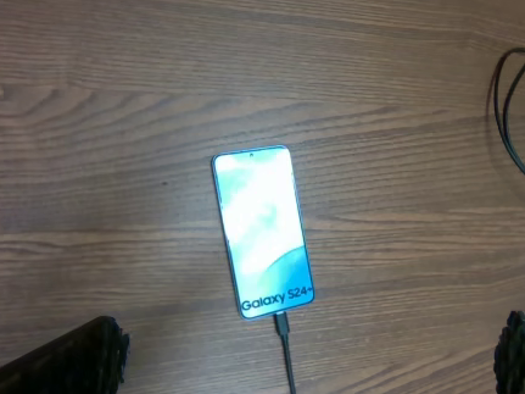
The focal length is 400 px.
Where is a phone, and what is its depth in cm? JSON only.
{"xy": [255, 172], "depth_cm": 38.0}
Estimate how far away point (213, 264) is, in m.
0.37
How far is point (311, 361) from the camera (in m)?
0.40
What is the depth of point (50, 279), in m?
0.33
